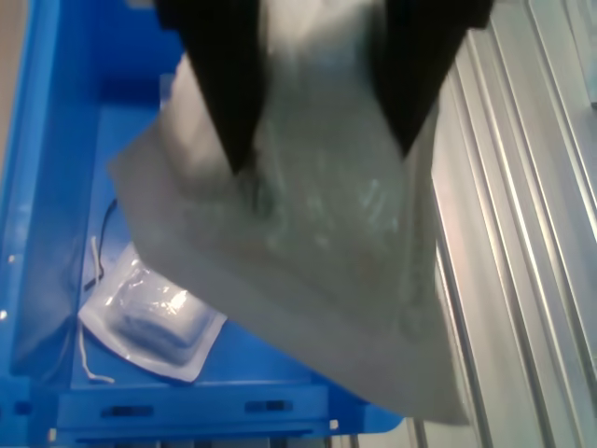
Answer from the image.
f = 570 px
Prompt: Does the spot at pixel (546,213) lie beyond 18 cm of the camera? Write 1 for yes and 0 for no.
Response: 1

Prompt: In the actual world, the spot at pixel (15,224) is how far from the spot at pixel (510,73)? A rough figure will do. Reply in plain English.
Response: The Euclidean distance from the spot at pixel (15,224) to the spot at pixel (510,73) measures 37 cm.

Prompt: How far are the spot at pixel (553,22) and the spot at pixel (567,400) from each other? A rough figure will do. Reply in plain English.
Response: The spot at pixel (567,400) lies at a distance from the spot at pixel (553,22) of about 30 cm.

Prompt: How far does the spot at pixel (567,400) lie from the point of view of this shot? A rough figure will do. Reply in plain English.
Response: The camera sees the spot at pixel (567,400) at a depth of 35 cm.

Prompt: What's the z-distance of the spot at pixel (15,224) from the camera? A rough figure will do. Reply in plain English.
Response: The spot at pixel (15,224) has a depth from the camera of 21 cm.

